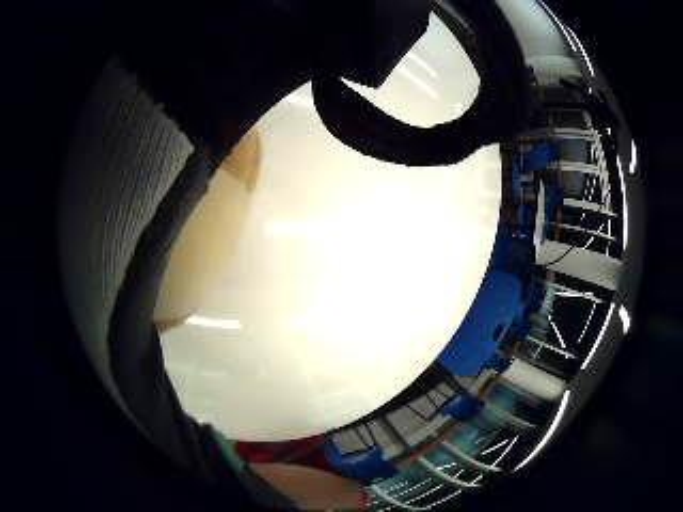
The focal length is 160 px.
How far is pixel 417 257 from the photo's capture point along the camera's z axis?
6.32 inches

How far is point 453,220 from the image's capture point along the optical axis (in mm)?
173

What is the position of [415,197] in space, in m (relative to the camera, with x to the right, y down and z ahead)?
(0.064, -0.046, 0.140)

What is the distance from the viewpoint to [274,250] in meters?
0.104

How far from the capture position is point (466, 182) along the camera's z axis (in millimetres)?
169

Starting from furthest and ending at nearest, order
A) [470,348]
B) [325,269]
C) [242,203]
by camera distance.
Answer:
[470,348] > [325,269] > [242,203]

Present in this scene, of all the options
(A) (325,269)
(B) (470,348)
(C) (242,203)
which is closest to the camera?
(C) (242,203)

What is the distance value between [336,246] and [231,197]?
0.259 feet

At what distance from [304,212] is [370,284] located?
8.6cm

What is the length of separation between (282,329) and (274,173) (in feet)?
0.393

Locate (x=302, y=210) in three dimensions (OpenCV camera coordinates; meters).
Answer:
(-0.030, -0.024, 0.104)

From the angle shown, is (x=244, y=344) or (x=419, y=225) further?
(x=419, y=225)

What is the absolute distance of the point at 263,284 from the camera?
0.348 ft

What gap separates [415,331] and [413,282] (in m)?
0.091

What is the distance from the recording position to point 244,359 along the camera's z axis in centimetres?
11.1

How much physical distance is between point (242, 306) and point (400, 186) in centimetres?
16.0

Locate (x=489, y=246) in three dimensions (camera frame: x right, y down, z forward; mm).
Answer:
(286, 0, 253)

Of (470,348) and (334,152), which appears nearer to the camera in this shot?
(334,152)

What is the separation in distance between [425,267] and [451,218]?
6.8cm

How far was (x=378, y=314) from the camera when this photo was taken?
0.159 meters

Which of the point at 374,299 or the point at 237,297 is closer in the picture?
the point at 237,297

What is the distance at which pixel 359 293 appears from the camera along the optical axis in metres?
0.142

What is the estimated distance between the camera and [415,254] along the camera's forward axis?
15.9cm
